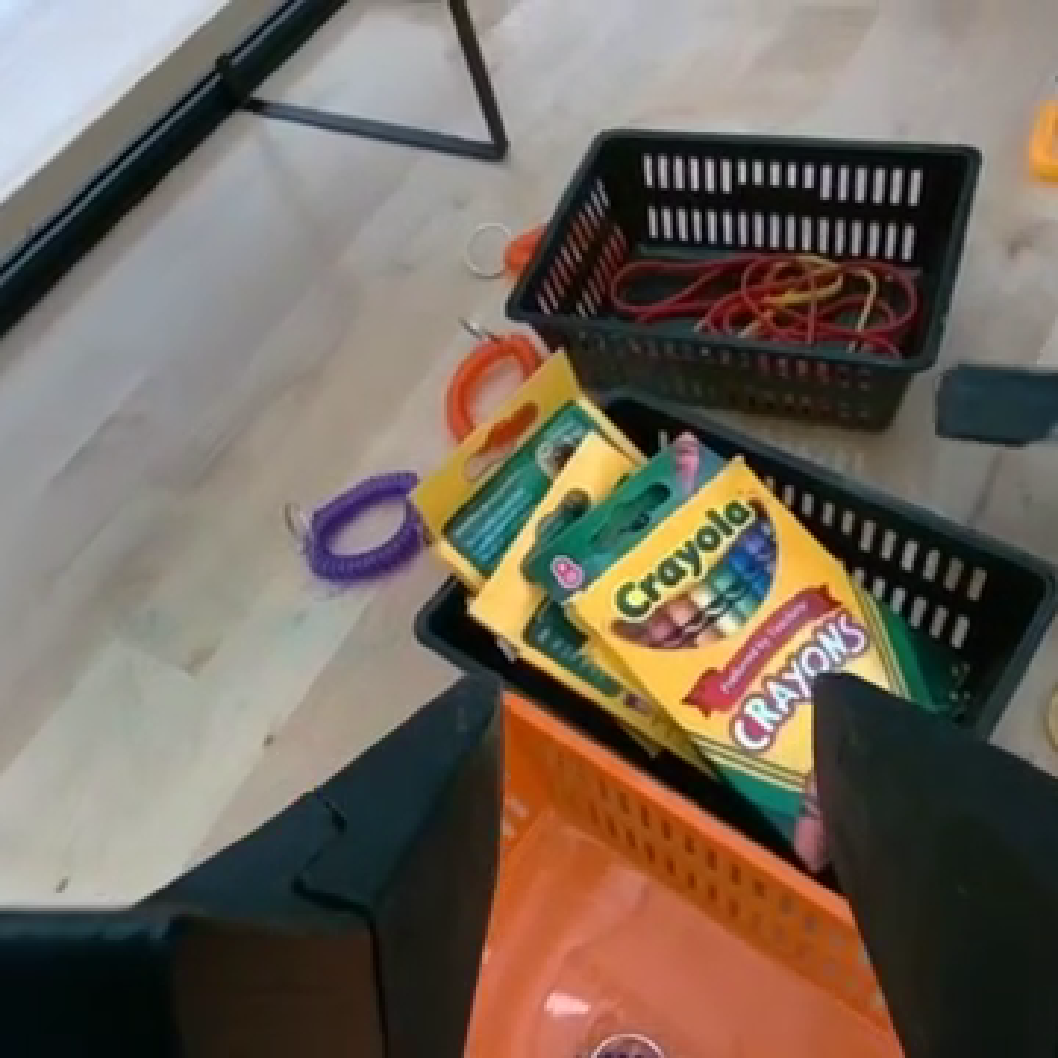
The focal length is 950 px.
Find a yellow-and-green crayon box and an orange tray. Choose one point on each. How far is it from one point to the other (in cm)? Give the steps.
Yellow-and-green crayon box: at (477, 498), depth ≈ 29.0 cm
Orange tray: at (671, 941), depth ≈ 27.2 cm
Gap in the image plane ≈ 14.0 cm
Depth gap = 29.0 − 27.2 = 1.8 cm
Straight-line distance = √(gap in the image plane² + depth gap²) = √(14.0² + 1.8²) = 14.1 cm
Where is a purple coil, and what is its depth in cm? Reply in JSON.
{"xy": [371, 562], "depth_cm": 36.7}
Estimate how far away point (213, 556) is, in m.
0.390
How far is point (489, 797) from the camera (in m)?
0.092
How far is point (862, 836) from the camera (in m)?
0.091
